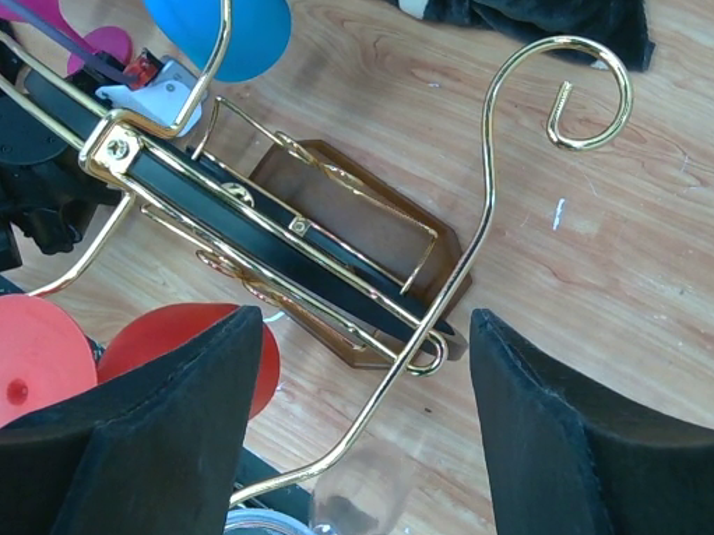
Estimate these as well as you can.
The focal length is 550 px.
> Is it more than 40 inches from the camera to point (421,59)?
no
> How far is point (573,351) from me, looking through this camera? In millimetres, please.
409 millimetres
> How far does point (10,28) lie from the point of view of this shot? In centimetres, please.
61.0 centimetres
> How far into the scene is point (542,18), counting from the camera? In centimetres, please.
40.3 centimetres
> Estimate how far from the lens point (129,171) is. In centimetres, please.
18.7 centimetres
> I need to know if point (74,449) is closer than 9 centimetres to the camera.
yes
